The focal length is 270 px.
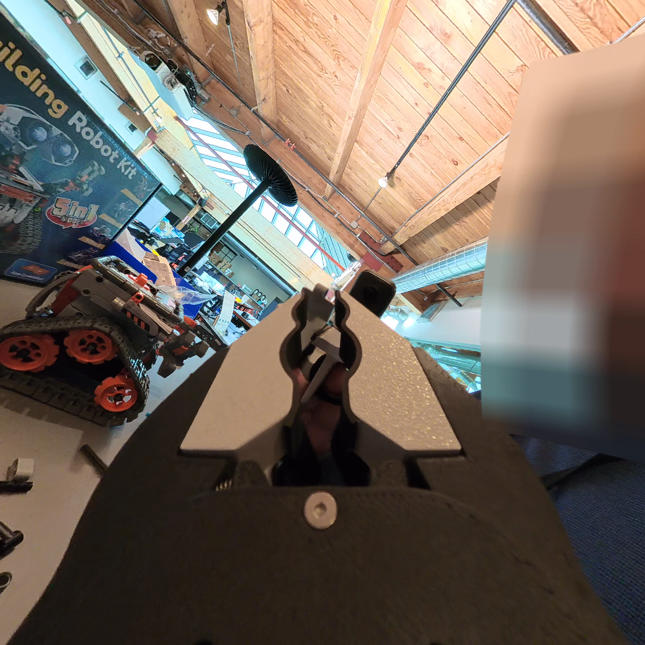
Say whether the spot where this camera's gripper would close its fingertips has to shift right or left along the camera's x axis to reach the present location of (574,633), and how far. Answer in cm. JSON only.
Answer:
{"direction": "right", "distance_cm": 3.4}

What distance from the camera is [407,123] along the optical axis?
255.5 cm

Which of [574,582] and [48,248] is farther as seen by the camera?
[48,248]

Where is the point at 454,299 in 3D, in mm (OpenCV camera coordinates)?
(1794, -317, 3672)

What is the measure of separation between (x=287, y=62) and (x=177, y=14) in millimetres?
1322

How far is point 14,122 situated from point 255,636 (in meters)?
0.42

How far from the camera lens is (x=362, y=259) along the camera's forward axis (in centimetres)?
445.8

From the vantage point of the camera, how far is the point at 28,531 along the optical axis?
155 millimetres

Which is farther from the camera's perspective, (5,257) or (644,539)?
(5,257)

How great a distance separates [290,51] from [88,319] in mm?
3780

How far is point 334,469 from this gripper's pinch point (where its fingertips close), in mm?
185

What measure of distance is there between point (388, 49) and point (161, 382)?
291.2 centimetres

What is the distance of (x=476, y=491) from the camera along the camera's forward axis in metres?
0.06

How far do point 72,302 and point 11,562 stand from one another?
0.20m

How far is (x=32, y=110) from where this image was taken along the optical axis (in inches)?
10.15

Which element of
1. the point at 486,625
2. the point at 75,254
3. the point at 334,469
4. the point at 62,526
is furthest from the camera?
the point at 75,254

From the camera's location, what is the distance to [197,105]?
155.02 inches

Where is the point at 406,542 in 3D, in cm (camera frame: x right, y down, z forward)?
(1.4, 3.7, 4.5)

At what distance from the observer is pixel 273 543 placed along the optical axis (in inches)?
1.78

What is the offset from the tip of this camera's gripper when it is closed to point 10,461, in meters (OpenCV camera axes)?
(-0.205, 0.107, 0.026)

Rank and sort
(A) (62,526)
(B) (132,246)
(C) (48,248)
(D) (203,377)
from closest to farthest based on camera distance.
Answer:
1. (D) (203,377)
2. (A) (62,526)
3. (C) (48,248)
4. (B) (132,246)

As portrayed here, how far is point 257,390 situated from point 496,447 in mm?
62

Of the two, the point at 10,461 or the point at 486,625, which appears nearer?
the point at 486,625

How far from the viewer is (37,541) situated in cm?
15.5

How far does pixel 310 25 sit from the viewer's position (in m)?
2.42

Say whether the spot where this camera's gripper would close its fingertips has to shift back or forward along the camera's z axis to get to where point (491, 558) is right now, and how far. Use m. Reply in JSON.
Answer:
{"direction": "back", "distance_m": 0.108}

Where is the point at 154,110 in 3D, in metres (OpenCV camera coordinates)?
(-2.995, -3.777, 4.810)
